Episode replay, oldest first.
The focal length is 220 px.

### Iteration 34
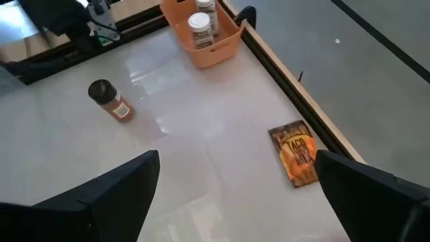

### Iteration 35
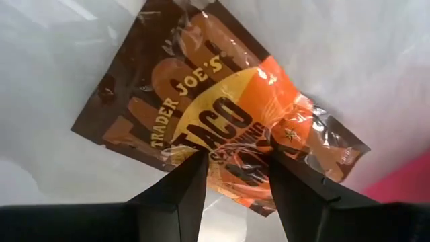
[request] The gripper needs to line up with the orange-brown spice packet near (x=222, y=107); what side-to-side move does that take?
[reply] Left by 0.9 centimetres.
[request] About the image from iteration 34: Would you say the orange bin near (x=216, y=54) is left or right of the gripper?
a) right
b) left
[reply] b
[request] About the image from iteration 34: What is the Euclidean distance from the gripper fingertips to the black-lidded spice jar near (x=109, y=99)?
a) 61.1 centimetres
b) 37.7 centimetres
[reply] b
